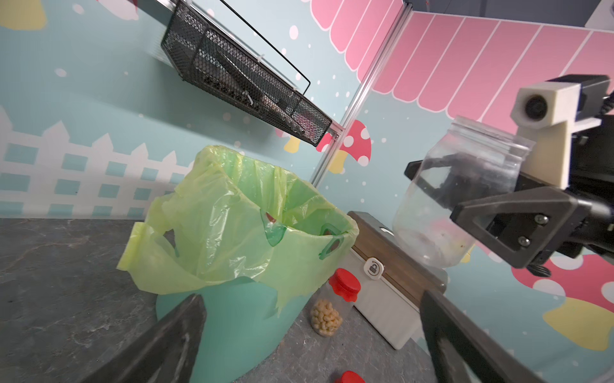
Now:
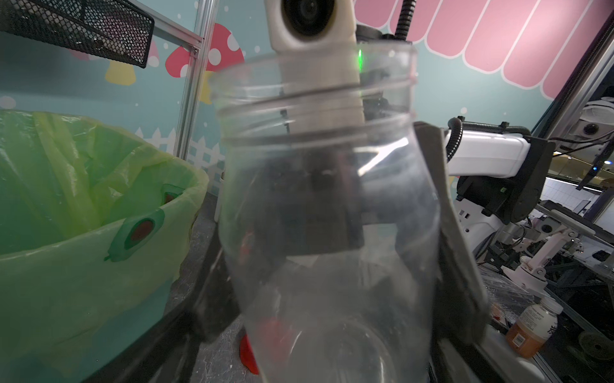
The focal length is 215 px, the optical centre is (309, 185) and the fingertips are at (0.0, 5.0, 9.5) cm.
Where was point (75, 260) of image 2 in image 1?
[314, 248]
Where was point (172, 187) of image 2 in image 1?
[331, 226]
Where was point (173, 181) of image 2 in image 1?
[333, 222]
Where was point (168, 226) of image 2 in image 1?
[340, 249]
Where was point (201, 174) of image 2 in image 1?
[353, 223]
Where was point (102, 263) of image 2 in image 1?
[317, 256]
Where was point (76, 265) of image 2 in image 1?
[313, 251]
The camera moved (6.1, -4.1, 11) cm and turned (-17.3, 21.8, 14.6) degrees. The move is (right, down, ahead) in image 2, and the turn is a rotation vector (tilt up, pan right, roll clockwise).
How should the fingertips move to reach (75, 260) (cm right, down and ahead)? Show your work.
Match in image 1: (314, 248)
Lens distortion: small
With the camera's turn undone = (314, 248) rotated by (17.3, -21.8, -14.6) degrees = (239, 190)
Parallax in x = 239 - 75 = 164 px
Pixels from centre = 239 - 309 = -70 px
Depth = (focal length * move right - pixels from centre * move ahead) / parallax = (215 * 6.1 - (-70) * 11) / 164 = (1311.5 - (-770)) / 164 = 2081.5 / 164 = 12.7 cm
Right of the camera: about -13.9 cm
Down from the camera: about 4.2 cm
Offset = (right, down, depth) - fingertips = (-13.9, 4.2, 12.7) - (0.0, 5.0, 9.5) = (-13.9, -0.8, 3.2) cm
Would closing now pinch that exact spot? no
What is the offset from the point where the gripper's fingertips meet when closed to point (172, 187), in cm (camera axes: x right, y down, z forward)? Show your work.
Match in image 1: (331, 226)
Lens distortion: small
With the camera's turn undone = (331, 226) rotated by (17.3, -21.8, -14.6) degrees = (249, 164)
Parallax in x = 249 - 172 = 77 px
Pixels from centre = 249 - 309 = -60 px
Depth = (focal length * move right - pixels from centre * move ahead) / parallax = (215 * 6.1 - (-60) * 11) / 77 = (1311.5 - (-660)) / 77 = 1971.5 / 77 = 25.6 cm
Right of the camera = (x - centre x) * depth / focal length = (172 - 309) * 25.6 / 215 = -16.3 cm
Down from the camera = (y - centre y) * depth / focal length = (187 - 185) * 25.6 / 215 = 0.2 cm
Offset = (right, down, depth) - fingertips = (-16.3, 0.2, 25.6) - (0.0, 5.0, 9.5) = (-16.3, -4.8, 16.1) cm
Would closing now pinch that exact spot? no
